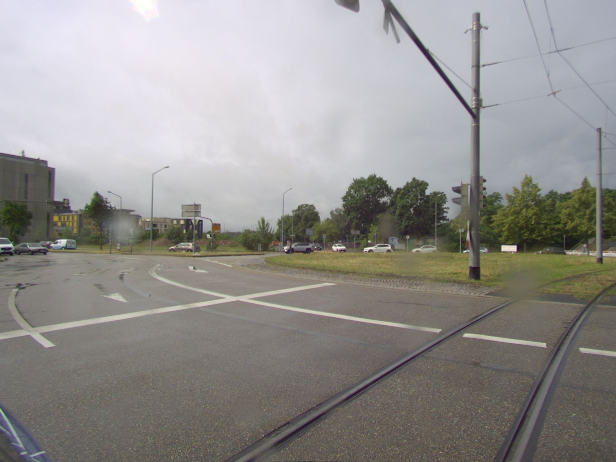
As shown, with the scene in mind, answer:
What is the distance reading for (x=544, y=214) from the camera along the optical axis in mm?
64176

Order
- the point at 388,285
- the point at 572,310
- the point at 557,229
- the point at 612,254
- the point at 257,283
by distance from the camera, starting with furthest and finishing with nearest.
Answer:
1. the point at 612,254
2. the point at 557,229
3. the point at 257,283
4. the point at 388,285
5. the point at 572,310

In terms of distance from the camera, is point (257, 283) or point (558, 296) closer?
point (558, 296)

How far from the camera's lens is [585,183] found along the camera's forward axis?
202 ft

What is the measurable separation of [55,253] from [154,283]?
53.9 meters

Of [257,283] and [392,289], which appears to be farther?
[257,283]

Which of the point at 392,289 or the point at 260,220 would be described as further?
the point at 260,220

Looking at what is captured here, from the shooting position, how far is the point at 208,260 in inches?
1477

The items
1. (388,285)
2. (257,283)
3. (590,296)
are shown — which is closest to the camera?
(590,296)

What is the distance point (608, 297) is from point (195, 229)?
32910mm

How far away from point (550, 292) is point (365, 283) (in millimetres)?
5381

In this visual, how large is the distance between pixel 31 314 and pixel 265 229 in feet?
208

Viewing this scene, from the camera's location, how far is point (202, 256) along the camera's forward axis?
4357cm

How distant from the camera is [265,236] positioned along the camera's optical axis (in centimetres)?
7150

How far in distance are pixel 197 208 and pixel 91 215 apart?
4258 cm

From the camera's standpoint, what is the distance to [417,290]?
11005mm

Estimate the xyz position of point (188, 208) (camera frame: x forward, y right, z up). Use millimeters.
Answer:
(37336, -11647, 2090)

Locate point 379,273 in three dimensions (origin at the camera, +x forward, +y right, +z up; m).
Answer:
(15.32, 2.83, -1.65)

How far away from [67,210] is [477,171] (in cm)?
4286

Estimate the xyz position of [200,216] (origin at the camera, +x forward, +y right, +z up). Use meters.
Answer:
(37.10, -10.35, 1.38)

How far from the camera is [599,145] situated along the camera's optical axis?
24.7m

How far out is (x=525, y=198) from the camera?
2527 inches

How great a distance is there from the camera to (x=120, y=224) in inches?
2858
